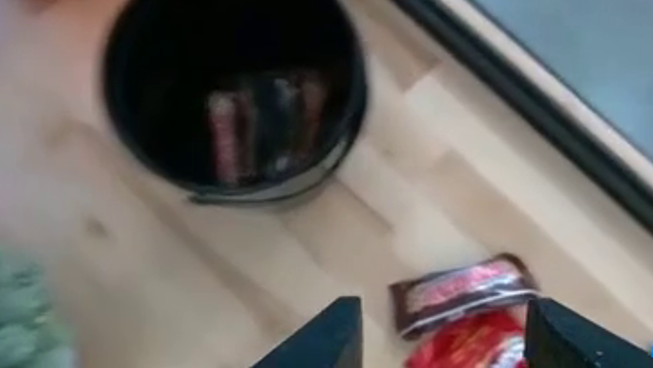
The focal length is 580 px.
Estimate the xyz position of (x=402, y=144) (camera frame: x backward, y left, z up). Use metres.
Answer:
(-0.432, -0.058, 0.029)

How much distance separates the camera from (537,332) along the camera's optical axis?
0.092 meters

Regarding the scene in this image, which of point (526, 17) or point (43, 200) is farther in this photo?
point (526, 17)

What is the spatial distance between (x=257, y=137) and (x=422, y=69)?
0.136 metres

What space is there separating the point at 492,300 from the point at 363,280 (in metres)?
0.091

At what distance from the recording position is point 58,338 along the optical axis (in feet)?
1.100

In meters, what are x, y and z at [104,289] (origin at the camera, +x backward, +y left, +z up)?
(-0.425, 0.153, -0.075)

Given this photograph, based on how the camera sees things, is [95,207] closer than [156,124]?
No

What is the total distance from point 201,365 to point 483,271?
0.660ft

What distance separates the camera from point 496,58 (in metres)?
0.431

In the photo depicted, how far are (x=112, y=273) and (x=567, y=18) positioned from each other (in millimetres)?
1270

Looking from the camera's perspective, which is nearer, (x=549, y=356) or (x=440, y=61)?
(x=549, y=356)

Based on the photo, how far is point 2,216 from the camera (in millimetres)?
449

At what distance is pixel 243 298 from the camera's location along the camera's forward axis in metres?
0.412

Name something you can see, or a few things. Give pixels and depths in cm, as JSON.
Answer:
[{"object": "red sweet", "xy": [465, 334], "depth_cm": 37.9}]

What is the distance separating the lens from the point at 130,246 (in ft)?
1.418

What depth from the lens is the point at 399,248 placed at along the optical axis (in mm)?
410

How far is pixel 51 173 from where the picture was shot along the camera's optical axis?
45.5 centimetres
